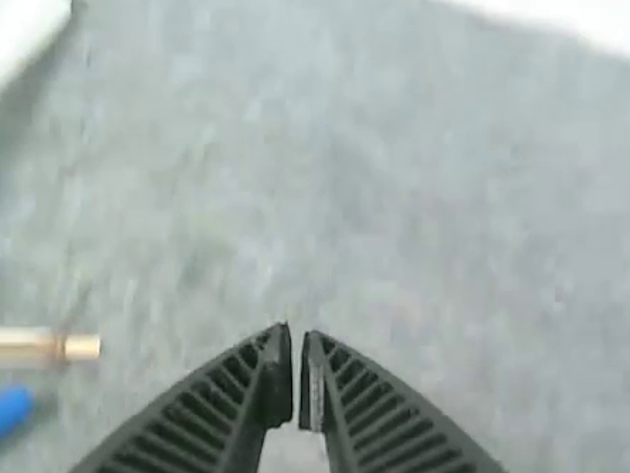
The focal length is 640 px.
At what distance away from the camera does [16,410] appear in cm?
21.2

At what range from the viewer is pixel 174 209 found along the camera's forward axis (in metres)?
0.271

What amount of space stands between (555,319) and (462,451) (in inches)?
7.89

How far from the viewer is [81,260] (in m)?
0.249

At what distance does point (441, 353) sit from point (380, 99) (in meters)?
0.149

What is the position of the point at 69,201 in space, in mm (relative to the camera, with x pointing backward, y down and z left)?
(-264, -14, 99)

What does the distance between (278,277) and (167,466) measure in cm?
17.3

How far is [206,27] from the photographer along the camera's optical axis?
0.348m

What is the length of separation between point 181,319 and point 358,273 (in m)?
0.075

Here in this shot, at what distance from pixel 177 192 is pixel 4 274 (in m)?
0.073

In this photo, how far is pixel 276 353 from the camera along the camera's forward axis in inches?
4.66

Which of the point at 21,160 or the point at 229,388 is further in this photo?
the point at 21,160

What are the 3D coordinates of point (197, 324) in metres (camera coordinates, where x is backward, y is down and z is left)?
(-0.243, 0.033, 0.044)

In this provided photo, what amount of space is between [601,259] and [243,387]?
0.778 feet

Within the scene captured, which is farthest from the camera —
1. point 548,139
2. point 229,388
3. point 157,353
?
point 548,139

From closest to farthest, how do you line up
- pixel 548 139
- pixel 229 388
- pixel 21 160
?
pixel 229 388, pixel 21 160, pixel 548 139

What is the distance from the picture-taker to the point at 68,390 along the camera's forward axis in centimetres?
22.1

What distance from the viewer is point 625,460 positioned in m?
0.239

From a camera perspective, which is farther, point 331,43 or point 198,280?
point 331,43

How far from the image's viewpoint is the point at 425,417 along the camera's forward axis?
9.7 centimetres

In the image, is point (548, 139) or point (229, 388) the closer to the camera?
point (229, 388)

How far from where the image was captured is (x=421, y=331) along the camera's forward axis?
258 millimetres

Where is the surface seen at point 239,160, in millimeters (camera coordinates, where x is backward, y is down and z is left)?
(-295, -35, 35)
